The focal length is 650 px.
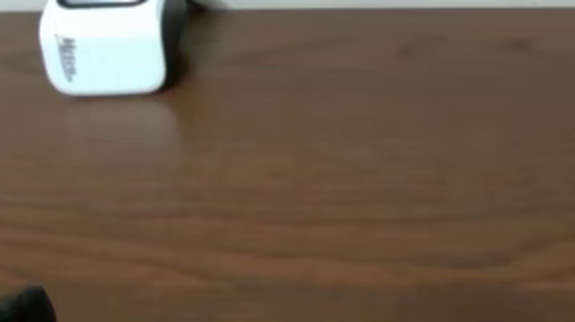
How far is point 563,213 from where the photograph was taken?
34.8 cm

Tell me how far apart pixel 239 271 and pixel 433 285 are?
9.9 centimetres

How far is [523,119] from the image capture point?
42.6 centimetres

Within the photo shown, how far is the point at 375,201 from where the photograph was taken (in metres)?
0.375

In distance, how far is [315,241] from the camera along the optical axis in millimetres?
354

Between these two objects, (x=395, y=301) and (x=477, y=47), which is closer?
(x=395, y=301)

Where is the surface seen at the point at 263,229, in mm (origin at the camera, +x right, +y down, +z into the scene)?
(-11, 37, 367)

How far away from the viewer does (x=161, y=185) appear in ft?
1.350

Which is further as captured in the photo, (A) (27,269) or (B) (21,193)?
(B) (21,193)

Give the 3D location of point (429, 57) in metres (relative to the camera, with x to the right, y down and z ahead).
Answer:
(0.116, -0.084, 0.513)

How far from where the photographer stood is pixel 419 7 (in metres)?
0.580

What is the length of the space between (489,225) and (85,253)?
0.218m

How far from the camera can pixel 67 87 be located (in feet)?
1.641

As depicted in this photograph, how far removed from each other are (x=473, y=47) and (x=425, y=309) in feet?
0.926

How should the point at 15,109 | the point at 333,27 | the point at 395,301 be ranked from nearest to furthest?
the point at 395,301, the point at 15,109, the point at 333,27

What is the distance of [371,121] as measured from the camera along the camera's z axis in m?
0.446

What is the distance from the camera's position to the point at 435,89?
0.470m

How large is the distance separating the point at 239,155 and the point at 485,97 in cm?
18.0

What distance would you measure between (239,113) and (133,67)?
0.277ft

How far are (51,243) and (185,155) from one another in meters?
0.097

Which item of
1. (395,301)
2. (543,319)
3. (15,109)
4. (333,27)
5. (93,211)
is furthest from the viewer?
(333,27)

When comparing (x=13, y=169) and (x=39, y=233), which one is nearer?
(x=39, y=233)

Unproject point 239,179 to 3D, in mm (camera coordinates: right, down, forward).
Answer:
(-28, 10, 408)
